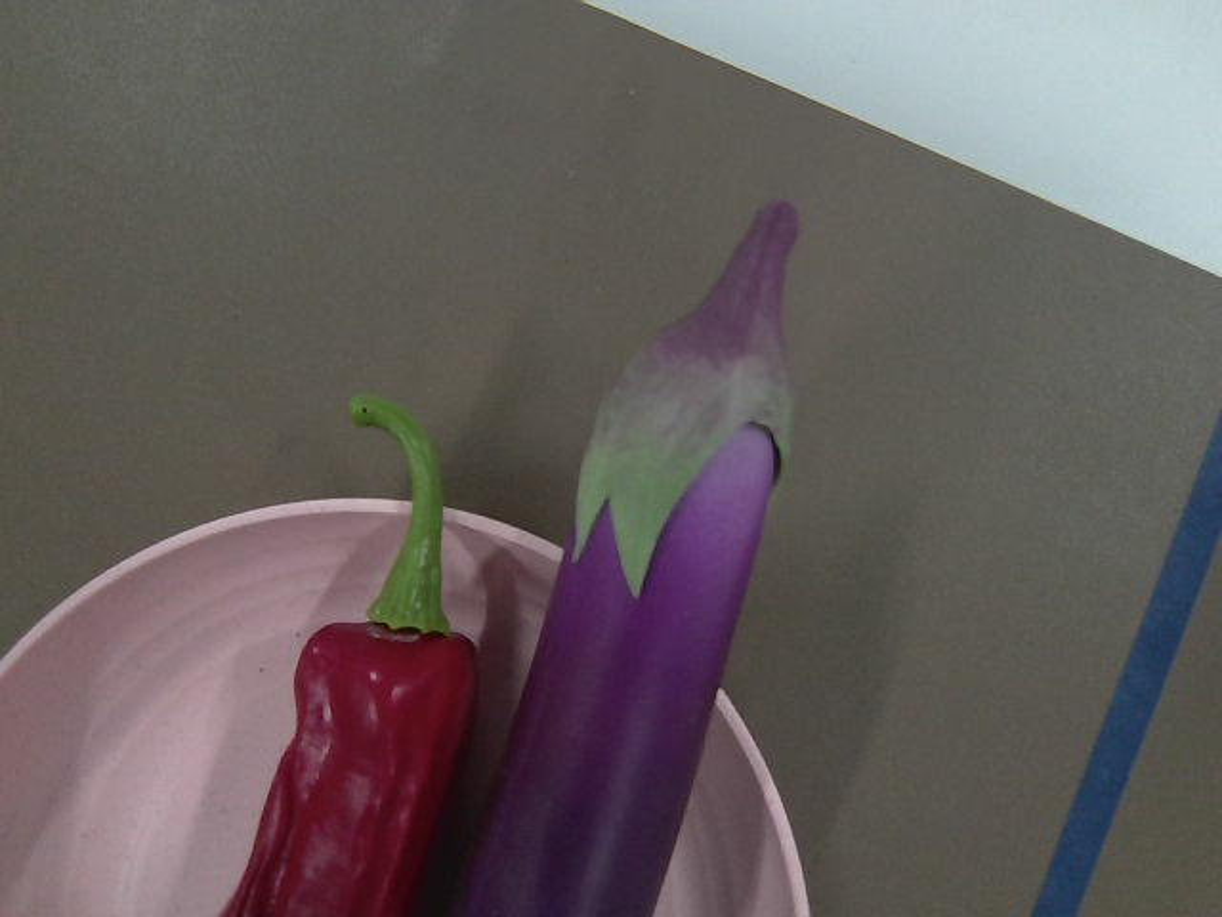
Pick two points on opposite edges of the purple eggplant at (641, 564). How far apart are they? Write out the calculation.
Physical span ≈ 3.4 cm
Edge pixels: (570, 544), (744, 594)
Span in pixels = √((744 − 570)² + (594 − 544)²) = 181 px
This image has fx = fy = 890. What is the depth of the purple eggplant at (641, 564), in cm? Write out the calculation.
Distance from the camera = focal length × physical span ÷ span in pixels = 890 × 3.4 ÷ 181 = 16.7 cm
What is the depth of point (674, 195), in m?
0.236
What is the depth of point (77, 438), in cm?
23.0
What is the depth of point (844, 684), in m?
0.221
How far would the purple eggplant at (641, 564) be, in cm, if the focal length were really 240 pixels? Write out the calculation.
Distance from the camera = focal length × physical span ÷ span in pixels = 240 × 3.4 ÷ 181 = 4.5 cm
